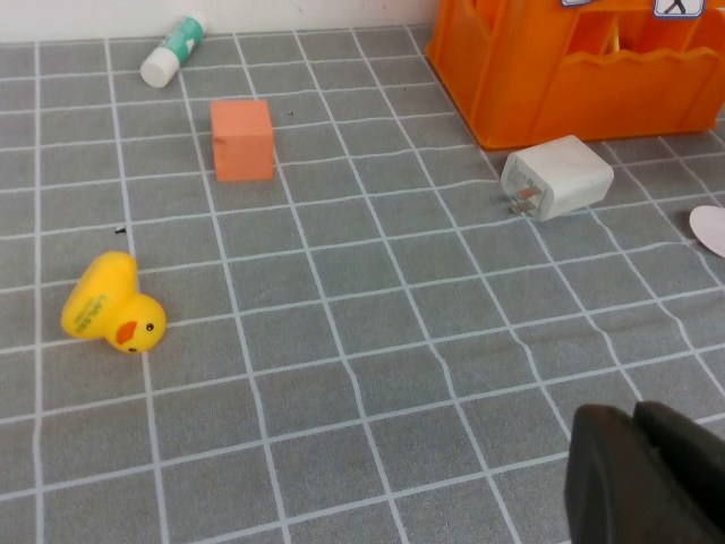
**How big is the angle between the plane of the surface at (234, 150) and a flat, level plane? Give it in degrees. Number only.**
88

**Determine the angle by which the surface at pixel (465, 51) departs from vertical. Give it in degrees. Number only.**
2

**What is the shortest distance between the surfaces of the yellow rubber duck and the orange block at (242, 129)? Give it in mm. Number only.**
109

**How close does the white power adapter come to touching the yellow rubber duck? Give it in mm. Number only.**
235

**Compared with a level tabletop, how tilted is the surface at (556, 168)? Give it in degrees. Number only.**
1

